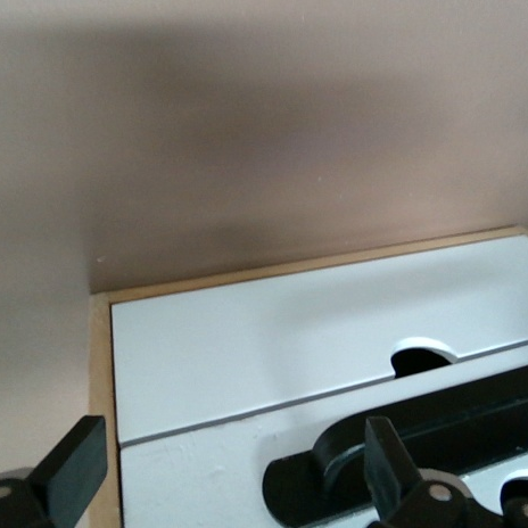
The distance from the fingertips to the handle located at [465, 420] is 9.4 cm.
